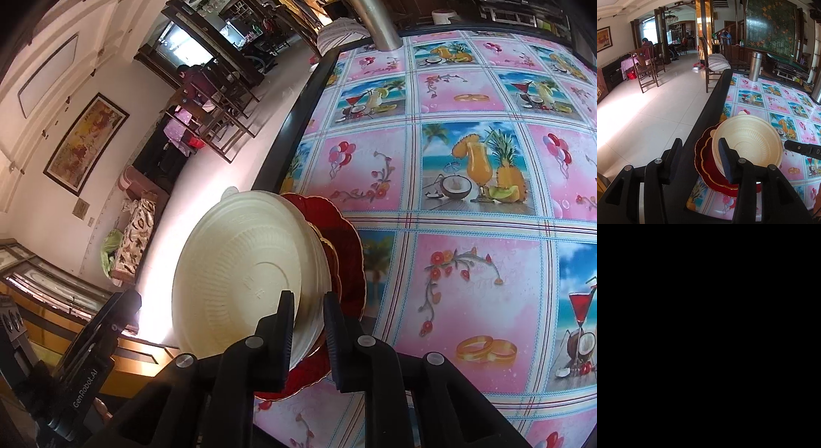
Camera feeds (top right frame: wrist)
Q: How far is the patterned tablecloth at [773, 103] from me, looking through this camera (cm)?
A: 44.4 cm.
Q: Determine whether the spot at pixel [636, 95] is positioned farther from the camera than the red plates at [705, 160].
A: Yes.
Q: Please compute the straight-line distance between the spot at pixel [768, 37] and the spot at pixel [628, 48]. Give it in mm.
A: 5403 mm.
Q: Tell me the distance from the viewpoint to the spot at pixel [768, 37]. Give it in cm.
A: 228.0 cm.
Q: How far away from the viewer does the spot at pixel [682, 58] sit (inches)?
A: 170.2 in.
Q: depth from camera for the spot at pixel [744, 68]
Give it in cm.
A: 215.2 cm.
